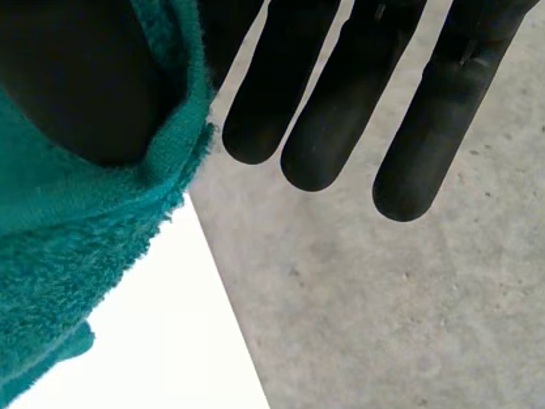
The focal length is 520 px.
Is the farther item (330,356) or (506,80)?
(330,356)

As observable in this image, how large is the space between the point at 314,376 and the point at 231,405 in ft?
0.422

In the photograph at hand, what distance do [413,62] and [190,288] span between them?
388 mm

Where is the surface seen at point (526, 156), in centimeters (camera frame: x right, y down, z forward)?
(28.5, -5.5, 59.3)

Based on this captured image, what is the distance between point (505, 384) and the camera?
2.080ft

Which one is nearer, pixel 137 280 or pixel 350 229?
pixel 137 280

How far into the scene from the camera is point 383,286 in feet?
2.183

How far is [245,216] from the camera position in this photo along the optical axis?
71.4 centimetres

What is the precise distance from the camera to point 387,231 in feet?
2.146

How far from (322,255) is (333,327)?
0.324 feet

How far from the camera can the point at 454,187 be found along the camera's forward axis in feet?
2.040

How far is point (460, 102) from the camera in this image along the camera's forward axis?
4.91 inches

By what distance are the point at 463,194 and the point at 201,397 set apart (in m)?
0.388

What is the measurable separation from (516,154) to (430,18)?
0.185 metres

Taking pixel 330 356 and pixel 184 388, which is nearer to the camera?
pixel 184 388

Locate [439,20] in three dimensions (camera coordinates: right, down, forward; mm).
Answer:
(193, -213, 602)

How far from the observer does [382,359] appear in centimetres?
67.8

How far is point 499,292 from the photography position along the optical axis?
0.621 metres

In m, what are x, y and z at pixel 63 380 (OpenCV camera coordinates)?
(-0.173, 0.147, 0.417)

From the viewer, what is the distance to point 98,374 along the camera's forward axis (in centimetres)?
45.4

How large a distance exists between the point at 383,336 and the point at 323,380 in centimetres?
10.8
